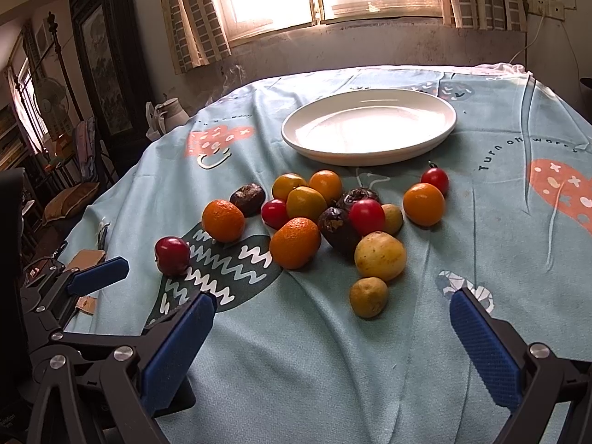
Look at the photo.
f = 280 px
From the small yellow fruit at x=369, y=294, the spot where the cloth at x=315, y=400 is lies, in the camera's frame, 0.035 m left, 0.059 m down and 0.040 m back.
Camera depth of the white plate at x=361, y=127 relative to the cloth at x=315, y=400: farther.
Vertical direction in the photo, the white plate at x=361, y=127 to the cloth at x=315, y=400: down.
